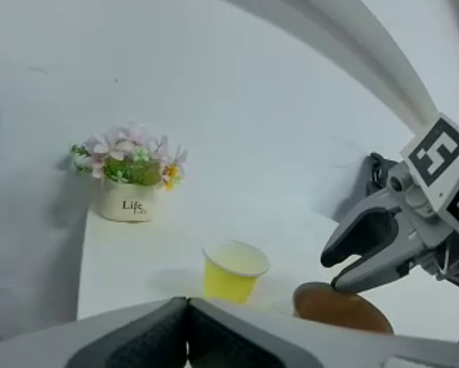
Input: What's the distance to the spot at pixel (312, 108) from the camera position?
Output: About 0.735 m
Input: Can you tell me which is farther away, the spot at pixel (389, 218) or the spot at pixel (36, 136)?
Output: The spot at pixel (36, 136)
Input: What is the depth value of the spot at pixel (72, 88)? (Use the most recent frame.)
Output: About 0.375 m
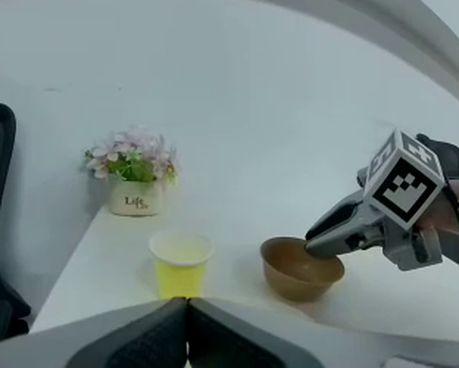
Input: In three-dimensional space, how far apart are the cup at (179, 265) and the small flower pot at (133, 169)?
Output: About 0.280 m
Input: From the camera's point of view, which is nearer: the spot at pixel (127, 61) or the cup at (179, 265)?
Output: The cup at (179, 265)
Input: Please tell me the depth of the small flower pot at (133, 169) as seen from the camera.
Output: About 0.422 m
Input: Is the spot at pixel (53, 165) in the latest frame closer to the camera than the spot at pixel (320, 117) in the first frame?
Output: Yes
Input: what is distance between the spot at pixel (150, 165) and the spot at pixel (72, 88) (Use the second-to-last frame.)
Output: About 0.248 m
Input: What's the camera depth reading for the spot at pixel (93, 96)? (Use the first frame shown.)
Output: About 0.402 m
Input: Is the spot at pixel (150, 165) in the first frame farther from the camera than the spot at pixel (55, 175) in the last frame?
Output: No
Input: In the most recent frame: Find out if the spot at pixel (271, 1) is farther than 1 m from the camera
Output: No
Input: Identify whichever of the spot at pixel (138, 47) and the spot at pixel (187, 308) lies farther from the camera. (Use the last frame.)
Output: The spot at pixel (138, 47)
